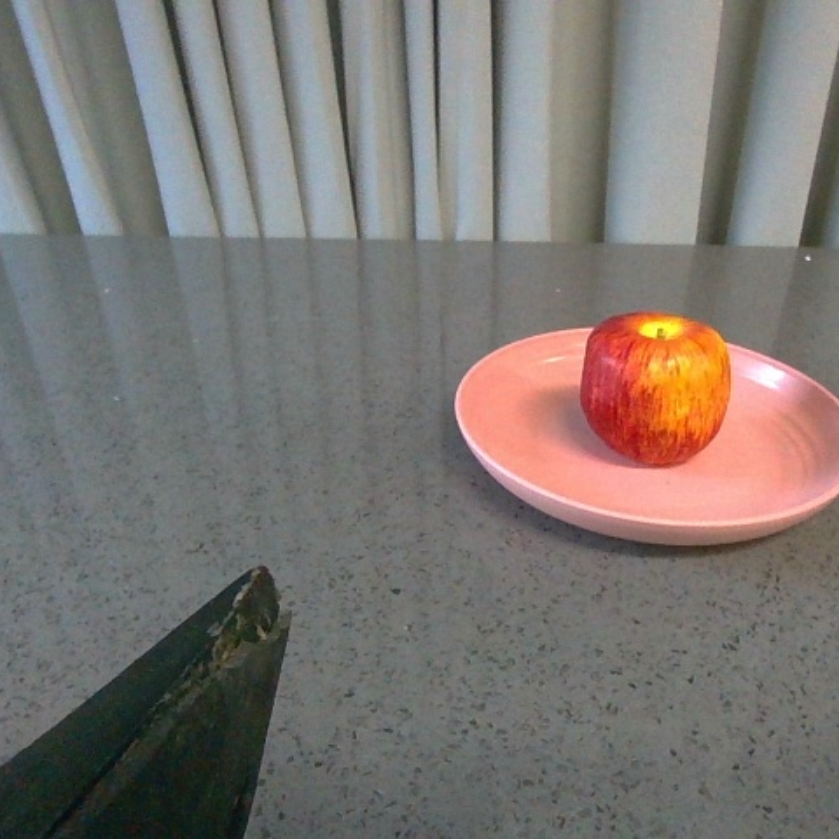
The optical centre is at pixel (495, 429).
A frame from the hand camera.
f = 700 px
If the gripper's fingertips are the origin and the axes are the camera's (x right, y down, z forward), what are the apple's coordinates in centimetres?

(5.8, -3.6, 19.1)

